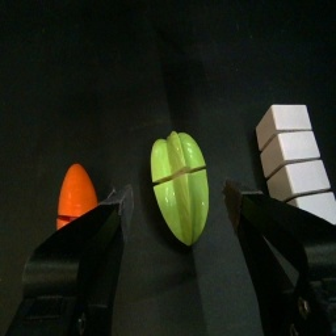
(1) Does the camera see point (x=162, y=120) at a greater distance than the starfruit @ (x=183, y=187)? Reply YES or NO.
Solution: YES
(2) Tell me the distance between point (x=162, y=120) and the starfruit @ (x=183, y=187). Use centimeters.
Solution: 8.1 centimeters
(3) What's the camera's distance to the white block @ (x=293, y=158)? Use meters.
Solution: 0.181 meters
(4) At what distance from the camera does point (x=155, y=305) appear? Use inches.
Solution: 6.8 inches
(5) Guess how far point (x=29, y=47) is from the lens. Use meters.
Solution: 0.249 meters
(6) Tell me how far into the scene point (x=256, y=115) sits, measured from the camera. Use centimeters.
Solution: 23.6 centimeters
